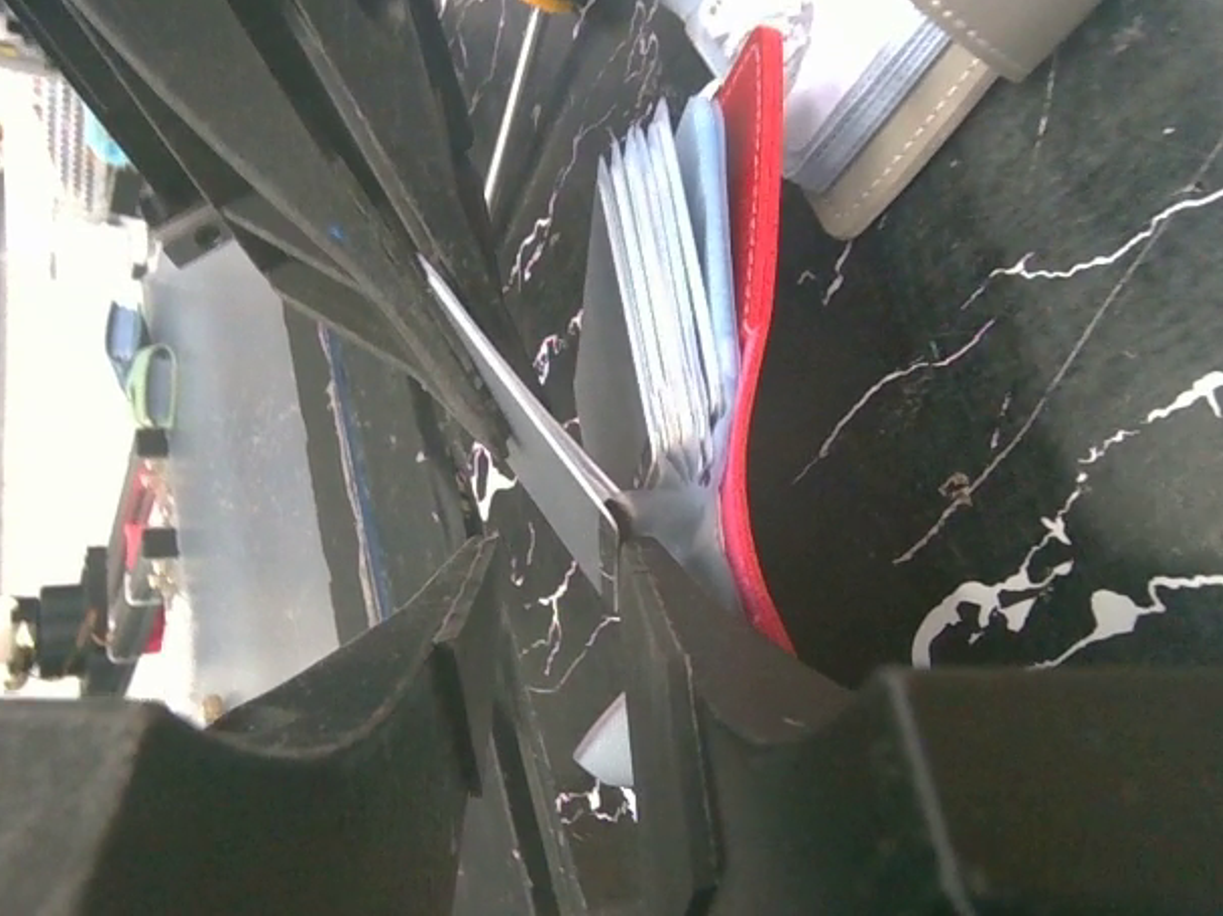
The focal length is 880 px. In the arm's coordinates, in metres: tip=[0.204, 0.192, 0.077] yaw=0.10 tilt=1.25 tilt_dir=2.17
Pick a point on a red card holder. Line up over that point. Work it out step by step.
Red card holder: at (749, 97)
Where the gripper would land: (793, 541)
Offset right in the image ≈ 0.035 m (as if seen from straight overhead; perspective puts the point's pixel left of the landing spot)
Offset up in the image ≈ 0.071 m
Image right, in the arm's axes = (cos(yaw), sin(yaw)) = (cos(0.10), sin(0.10)) = (0.995, 0.100)
Image up, in the arm's axes = (-sin(yaw), cos(yaw)) = (-0.100, 0.995)
Move = offset right × image right + offset up × image up = 0.035 × (0.995, 0.100) + 0.071 × (-0.100, 0.995) = (0.028, 0.074) m
Goal = tip + move = (0.204, 0.192) + (0.028, 0.074) = (0.232, 0.266) m
Distance to move = √(0.028² + 0.074²) = 0.079 m
Lined up to begin with (within 0.02 m)? 0.079 ≥ 0.02, so no
